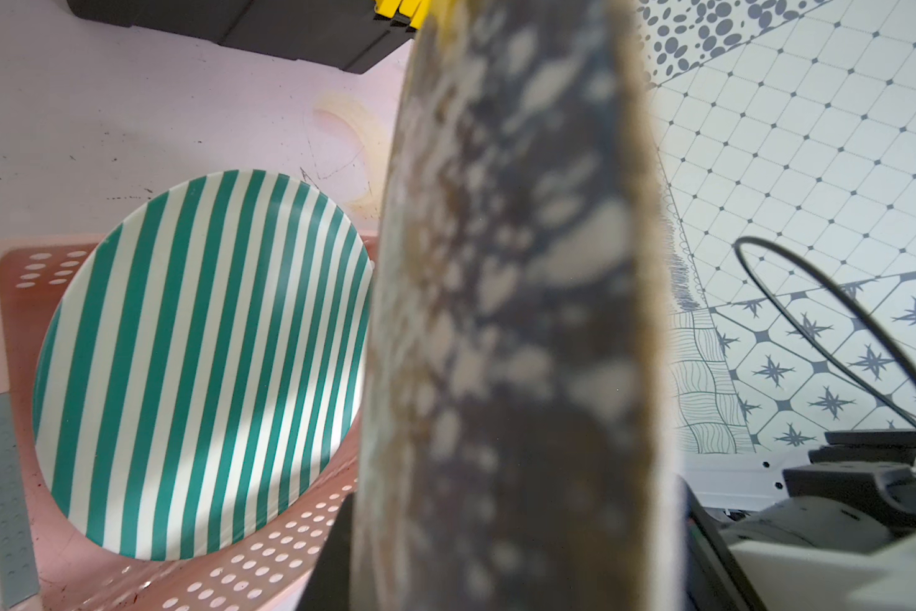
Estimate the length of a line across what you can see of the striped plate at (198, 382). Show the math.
Real span: about 23.1 cm
Edges: (181, 557), (218, 173)
Span in the image = sqrt((218 - 181)^2 + (557 - 173)^2) = 386 px
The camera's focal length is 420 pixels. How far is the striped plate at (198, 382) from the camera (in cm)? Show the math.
Distance = focal length * real span / span in the image = 420 * 23.1 / 386 = 25.1 cm
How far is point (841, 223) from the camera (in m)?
0.581
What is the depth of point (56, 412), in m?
0.205
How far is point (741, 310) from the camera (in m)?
0.675
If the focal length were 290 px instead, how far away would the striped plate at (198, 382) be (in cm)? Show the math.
Distance = focal length * real span / span in the image = 290 * 23.1 / 386 = 17.4 cm
